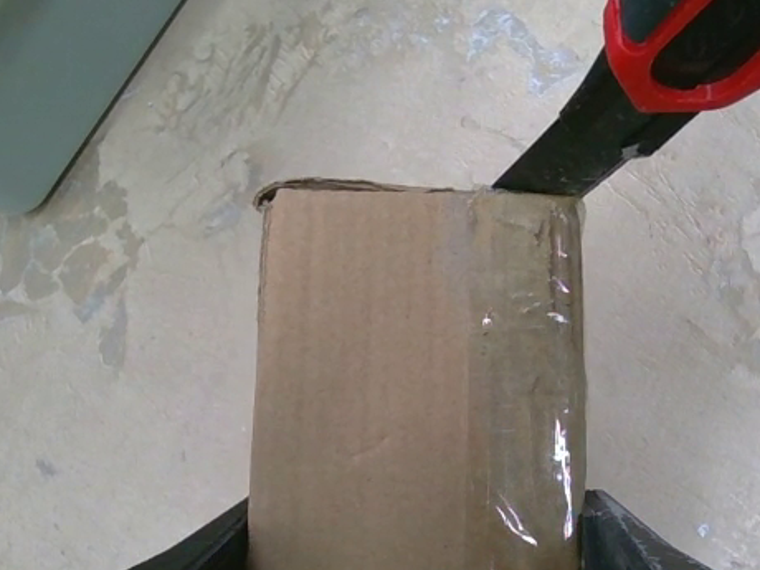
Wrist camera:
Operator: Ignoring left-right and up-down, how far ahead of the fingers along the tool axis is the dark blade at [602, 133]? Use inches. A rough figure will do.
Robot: 1 inch along the approach axis.
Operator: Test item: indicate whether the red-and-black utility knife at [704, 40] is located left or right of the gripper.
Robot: Right.
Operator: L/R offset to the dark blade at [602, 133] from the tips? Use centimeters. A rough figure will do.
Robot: From here, 3 centimeters right.
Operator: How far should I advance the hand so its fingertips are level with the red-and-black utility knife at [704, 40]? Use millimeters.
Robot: About 20 millimeters along the axis.
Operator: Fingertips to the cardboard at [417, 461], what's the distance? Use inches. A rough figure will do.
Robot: Something like 1 inch.
